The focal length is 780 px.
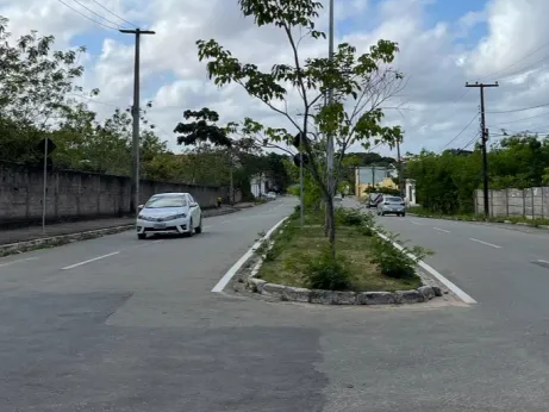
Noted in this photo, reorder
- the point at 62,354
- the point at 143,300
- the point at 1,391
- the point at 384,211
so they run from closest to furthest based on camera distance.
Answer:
the point at 1,391, the point at 62,354, the point at 143,300, the point at 384,211

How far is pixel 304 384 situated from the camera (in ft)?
21.7

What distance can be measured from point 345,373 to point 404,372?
1.71 feet

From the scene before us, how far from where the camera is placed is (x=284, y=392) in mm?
6338

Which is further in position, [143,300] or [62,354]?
[143,300]

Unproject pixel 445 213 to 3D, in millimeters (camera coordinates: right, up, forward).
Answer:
(14209, -564, 66712)

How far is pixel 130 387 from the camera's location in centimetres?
636

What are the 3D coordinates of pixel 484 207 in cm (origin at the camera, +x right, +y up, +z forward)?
(1470, -5, 5658)

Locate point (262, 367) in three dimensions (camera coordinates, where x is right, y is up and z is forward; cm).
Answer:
(-11, -144, 719)

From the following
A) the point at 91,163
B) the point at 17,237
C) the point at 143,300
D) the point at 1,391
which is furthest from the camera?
the point at 91,163

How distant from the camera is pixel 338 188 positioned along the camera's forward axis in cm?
1468

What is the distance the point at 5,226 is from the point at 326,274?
60.2 feet

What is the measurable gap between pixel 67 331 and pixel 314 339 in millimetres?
2727

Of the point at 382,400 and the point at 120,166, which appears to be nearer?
the point at 382,400

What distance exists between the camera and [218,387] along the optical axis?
6421mm

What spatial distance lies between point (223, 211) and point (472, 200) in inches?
790

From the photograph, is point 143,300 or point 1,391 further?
point 143,300

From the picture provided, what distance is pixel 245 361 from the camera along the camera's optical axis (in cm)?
741

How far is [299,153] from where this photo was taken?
13.1m

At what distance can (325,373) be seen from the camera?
7041mm

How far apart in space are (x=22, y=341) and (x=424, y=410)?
14.1ft

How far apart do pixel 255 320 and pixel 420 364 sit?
2.78m

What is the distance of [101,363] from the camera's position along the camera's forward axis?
7148mm
